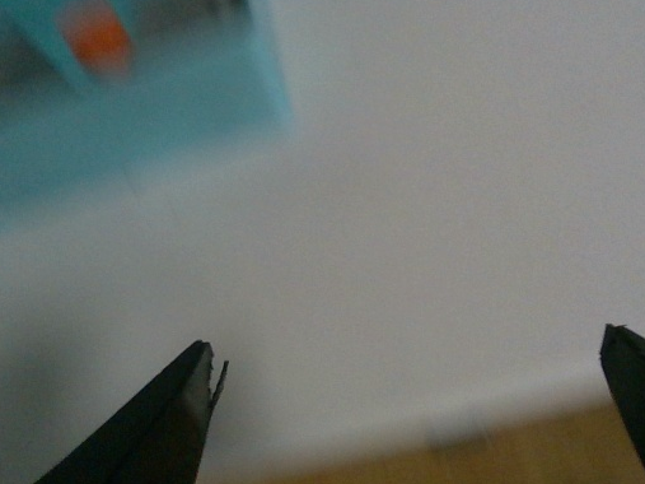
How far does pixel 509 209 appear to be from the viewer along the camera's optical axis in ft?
1.205

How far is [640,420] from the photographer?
87 millimetres

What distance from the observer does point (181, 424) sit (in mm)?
87

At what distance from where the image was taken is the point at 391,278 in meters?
0.366

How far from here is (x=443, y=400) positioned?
1.046ft

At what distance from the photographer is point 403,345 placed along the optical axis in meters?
0.338

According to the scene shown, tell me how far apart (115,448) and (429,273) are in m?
0.305

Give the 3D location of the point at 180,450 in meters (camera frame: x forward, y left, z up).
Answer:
(0.087, 0.024, -0.035)

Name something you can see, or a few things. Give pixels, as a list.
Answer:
- box (104,136)

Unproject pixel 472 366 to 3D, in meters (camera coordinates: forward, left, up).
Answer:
(0.320, -0.096, -0.079)

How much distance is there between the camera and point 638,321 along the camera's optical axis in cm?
30.3

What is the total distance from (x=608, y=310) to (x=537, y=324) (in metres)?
0.045

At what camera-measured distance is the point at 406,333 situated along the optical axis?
341 mm

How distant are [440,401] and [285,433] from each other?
0.103 metres

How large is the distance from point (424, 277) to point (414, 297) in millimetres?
17
